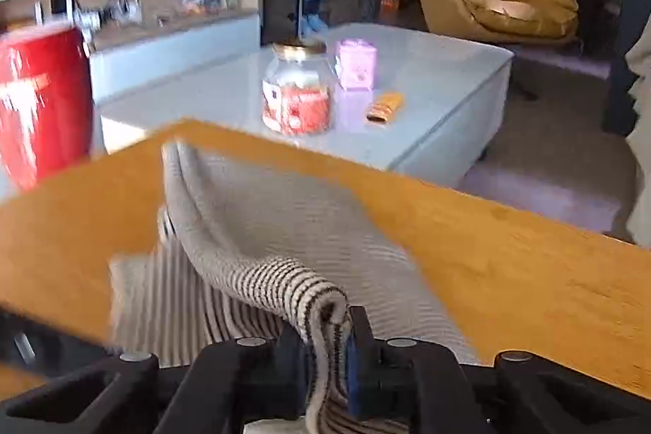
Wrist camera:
Suppose I flip the picture like a mirror. Where does the red vase land relative to the jar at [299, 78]: left or right?
[A] left
[B] right
[B] right
The gripper is over the red vase and must go to the jar. Which way across the image should it move, left or right?
[A] right
[B] left
[A] right
